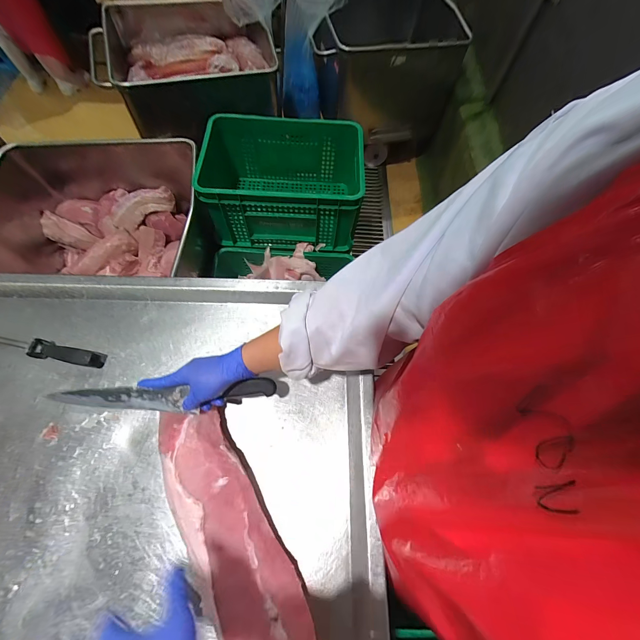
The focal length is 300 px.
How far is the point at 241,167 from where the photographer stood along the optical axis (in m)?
1.195

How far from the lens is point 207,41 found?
1.430m

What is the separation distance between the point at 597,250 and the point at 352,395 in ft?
1.459

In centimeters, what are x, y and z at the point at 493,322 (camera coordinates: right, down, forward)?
(12.8, 0.2, 22.0)

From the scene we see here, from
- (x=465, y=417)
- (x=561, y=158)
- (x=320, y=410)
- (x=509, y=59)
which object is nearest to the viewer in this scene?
(x=561, y=158)

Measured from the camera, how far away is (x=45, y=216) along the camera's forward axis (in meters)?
1.168

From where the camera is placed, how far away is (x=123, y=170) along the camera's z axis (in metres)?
1.211

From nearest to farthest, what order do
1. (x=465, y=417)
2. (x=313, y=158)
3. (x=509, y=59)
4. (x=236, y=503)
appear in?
(x=465, y=417), (x=236, y=503), (x=313, y=158), (x=509, y=59)

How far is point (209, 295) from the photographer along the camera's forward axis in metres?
0.631

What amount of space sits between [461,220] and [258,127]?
1.036 m

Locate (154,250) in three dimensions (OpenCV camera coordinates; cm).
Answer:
(-69.5, -29.1, 125.2)

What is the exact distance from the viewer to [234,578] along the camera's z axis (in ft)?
1.399

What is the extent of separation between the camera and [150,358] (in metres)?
0.592

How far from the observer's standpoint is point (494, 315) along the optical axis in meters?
0.219

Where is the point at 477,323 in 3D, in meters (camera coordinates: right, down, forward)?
(0.122, 0.003, 0.230)

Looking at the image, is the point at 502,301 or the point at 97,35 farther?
the point at 97,35

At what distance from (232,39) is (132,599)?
2.033 meters

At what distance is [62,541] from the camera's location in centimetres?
48.4

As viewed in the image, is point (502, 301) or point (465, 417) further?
point (465, 417)

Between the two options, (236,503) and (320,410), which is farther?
(320,410)

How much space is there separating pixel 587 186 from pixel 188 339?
2.033ft

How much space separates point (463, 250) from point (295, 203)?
0.764 metres

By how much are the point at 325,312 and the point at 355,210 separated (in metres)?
0.660
